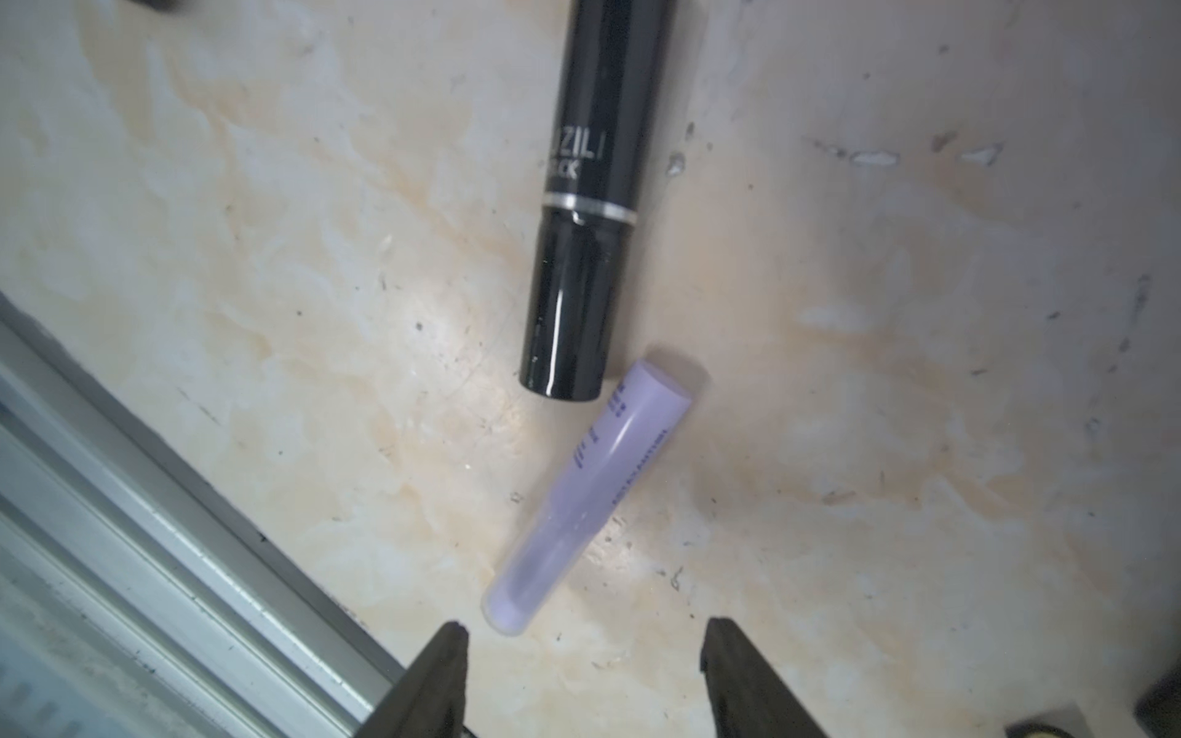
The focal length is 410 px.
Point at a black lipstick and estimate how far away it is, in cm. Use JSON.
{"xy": [617, 37], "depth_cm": 7.6}
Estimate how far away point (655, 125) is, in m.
0.09
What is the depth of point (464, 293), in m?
0.11
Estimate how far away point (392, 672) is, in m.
0.15
